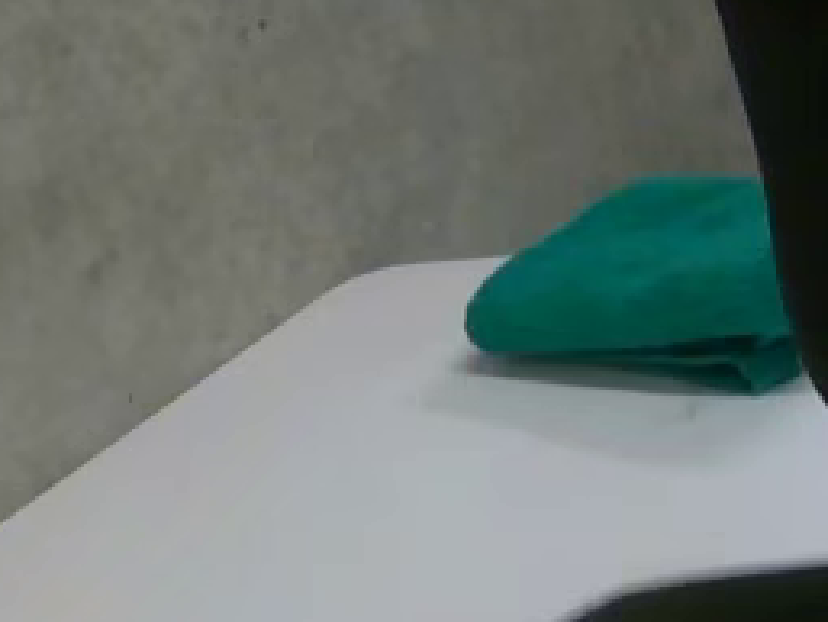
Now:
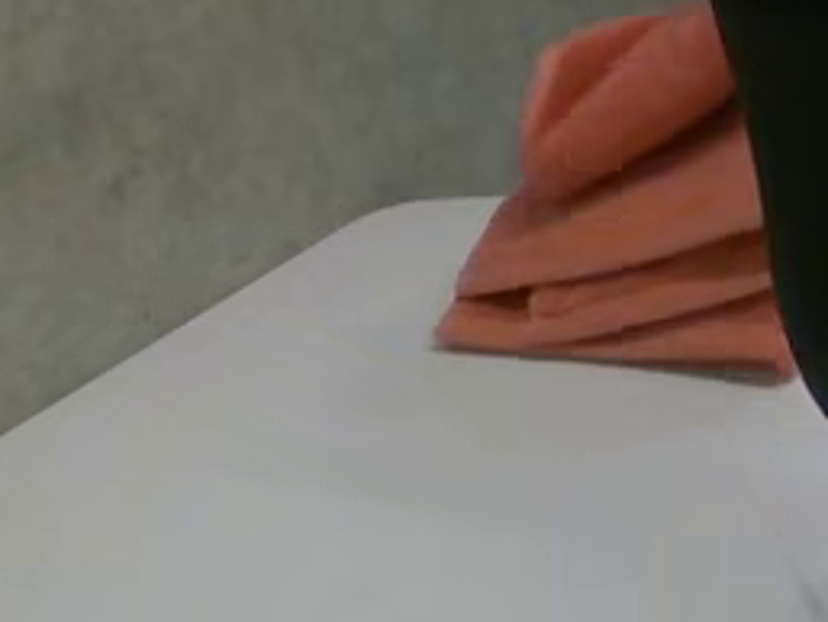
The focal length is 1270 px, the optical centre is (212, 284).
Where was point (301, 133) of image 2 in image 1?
[273, 206]
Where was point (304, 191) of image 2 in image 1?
[280, 263]
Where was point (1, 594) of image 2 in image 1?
out of view
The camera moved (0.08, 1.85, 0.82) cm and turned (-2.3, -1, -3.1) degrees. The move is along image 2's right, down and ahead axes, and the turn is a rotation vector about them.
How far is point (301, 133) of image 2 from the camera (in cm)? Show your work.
Same point in image 1: (273, 206)
Lens distortion: small
Corrected for the turn = (273, 206) rotated by (2.3, 1, 3.1) degrees = (301, 159)
Shift in y = 159 − 133 = 26 px
Pixels from centre = 159 − 284 = -125 px
Depth = (focal length × move down − pixels from centre × move ahead) / shift = (1270 × 1.85 − (-125) × 0.82) / 26 = (2349.5 − (-102.5)) / 26 = 2452 / 26 = 94.3 cm
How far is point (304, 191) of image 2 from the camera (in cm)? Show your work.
Same point in image 1: (280, 263)
Lens distortion: small
Corrected for the turn = (280, 263) rotated by (2.3, 1, 3.1) degrees = (305, 216)
Shift in y = 216 − 191 = 25 px
Pixels from centre = 216 − 284 = -68 px
Depth = (focal length × move down − pixels from centre × move ahead) / shift = (1270 × 1.85 − (-68) × 0.82) / 25 = (2349.5 − (-55.76)) / 25 = 2405.26 / 25 = 96.2 cm
